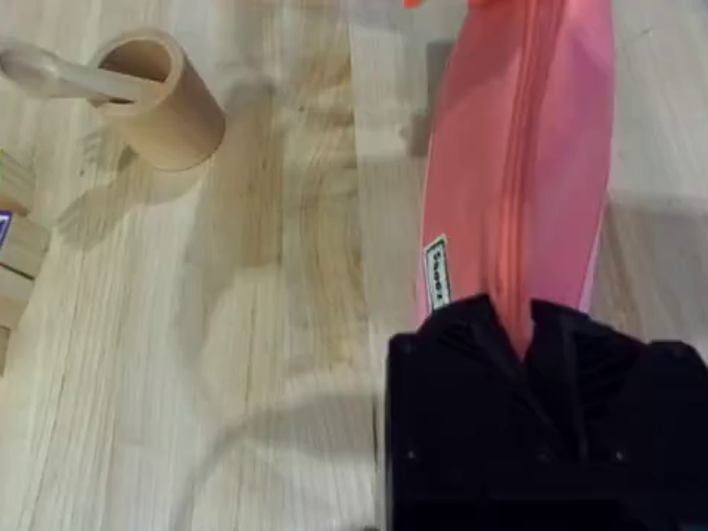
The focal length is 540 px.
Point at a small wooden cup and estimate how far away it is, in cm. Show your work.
Position in the image: (171, 126)
Edges: (114, 128), (197, 74)
Apparent span = sqrt((197 - 114)^2 + (128 - 74)^2) = 99 px
Real span: about 5.4 cm
Distance = focal length * real span / apparent span = 540 * 5.4 / 99 = 29.5 cm
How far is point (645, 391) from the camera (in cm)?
11.7
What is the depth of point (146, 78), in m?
0.307
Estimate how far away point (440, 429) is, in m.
0.108
